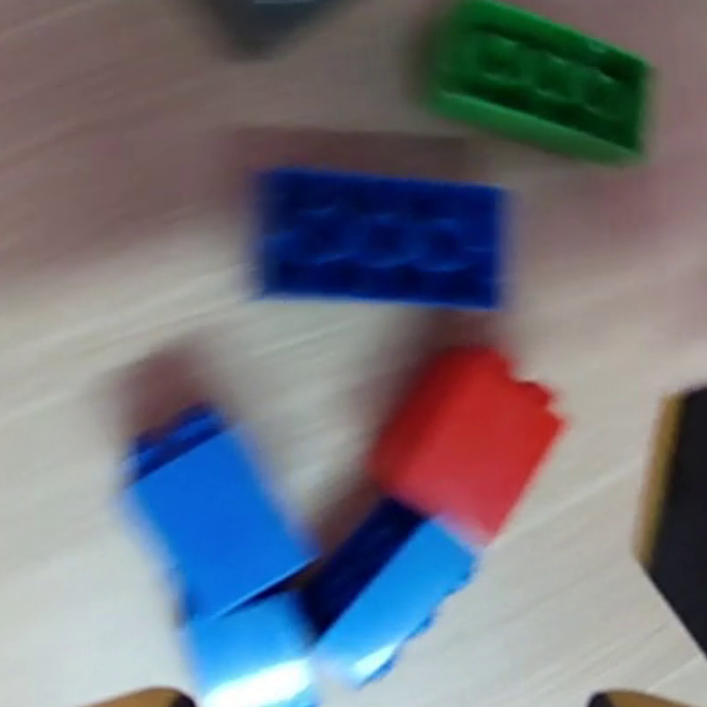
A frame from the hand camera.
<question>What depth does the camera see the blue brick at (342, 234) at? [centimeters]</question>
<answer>18.3 cm</answer>
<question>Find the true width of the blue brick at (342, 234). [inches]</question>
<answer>1.2 in</answer>
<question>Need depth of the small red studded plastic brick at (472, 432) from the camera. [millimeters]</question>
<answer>186 mm</answer>
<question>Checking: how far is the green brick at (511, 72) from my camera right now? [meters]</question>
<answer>0.195 m</answer>
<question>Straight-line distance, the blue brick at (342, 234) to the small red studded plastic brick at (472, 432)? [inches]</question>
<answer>2.3 in</answer>
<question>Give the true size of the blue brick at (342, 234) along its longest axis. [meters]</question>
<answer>0.062 m</answer>
